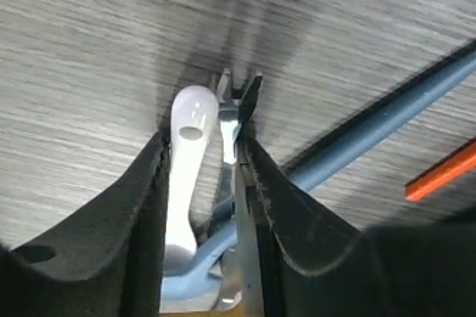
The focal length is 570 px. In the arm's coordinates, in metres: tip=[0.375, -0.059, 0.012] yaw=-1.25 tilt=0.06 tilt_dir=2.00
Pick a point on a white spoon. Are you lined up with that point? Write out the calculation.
White spoon: at (194, 114)
Spot straight below the gripper: (206, 143)
Offset right in the image ≈ -0.002 m
Offset up in the image ≈ 0.020 m
Image right, in the arm's axes = (cos(yaw), sin(yaw)) = (cos(-1.25), sin(-1.25)) = (0.315, -0.949)
Image up, in the arm's axes = (-sin(yaw), cos(yaw)) = (0.949, 0.315)
Move = offset right × image right + offset up × image up = -0.002 × (0.315, -0.949) + 0.020 × (0.949, 0.315) = (0.018, 0.008) m
New position = tip + move = (0.375, -0.059) + (0.018, 0.008) = (0.393, -0.051) m
Distance to move = √(0.018² + 0.008²) = 0.01970 m
Lined up (within 0.02 m)? 0.01970 < 0.02, so yes
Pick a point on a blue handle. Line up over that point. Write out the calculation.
Blue handle: at (187, 283)
Spot straight below the gripper: (206, 143)
Offset right in the image ≈ -0.008 m
Offset up in the image ≈ -0.083 m
Image right, in the arm's axes = (cos(yaw), sin(yaw)) = (cos(-1.25), sin(-1.25)) = (0.315, -0.949)
Image up, in the arm's axes = (-sin(yaw), cos(yaw)) = (0.949, 0.315)
Move = offset right × image right + offset up × image up = -0.008 × (0.315, -0.949) + (-0.083) × (0.949, 0.315) = (-0.081, -0.019) m
New position = tip + move = (0.375, -0.059) + (-0.081, -0.019) = (0.294, -0.078) m
Distance to move = √((-0.081)² + (-0.019)²) = 0.083 m
Lined up already (within 0.02 m)? 0.083 ≥ 0.02, so no
